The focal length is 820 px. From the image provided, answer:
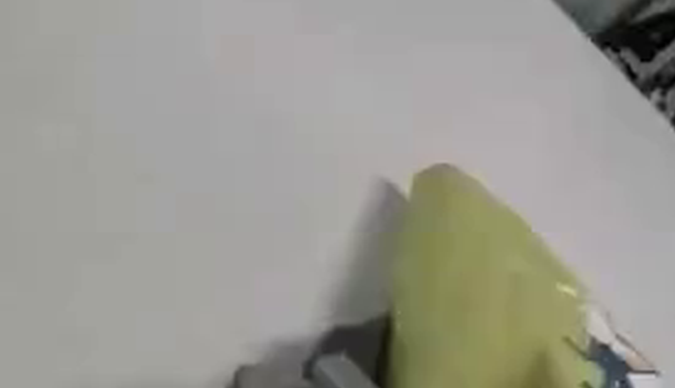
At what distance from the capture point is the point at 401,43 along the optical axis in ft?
1.148

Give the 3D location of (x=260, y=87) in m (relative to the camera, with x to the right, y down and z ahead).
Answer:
(-0.022, -0.033, 0.256)

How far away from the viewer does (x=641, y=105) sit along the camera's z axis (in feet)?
1.926

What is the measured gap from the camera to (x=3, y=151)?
18.0 cm

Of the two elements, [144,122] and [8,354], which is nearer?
[8,354]

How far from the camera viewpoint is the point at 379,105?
0.302 metres

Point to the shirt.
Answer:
(473,297)

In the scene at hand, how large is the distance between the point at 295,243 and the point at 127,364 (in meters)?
0.066

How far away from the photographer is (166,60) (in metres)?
0.233

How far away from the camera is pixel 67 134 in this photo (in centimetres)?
19.4

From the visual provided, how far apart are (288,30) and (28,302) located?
0.151 m

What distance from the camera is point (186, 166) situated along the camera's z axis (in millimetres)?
214

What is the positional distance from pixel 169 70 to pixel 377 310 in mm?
87

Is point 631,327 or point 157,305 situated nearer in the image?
point 157,305

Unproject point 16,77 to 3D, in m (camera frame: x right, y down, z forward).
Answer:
(-0.069, -0.026, 0.193)

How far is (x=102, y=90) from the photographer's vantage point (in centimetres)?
21.0

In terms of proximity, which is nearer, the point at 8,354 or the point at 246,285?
the point at 8,354

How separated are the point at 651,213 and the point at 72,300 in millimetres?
369
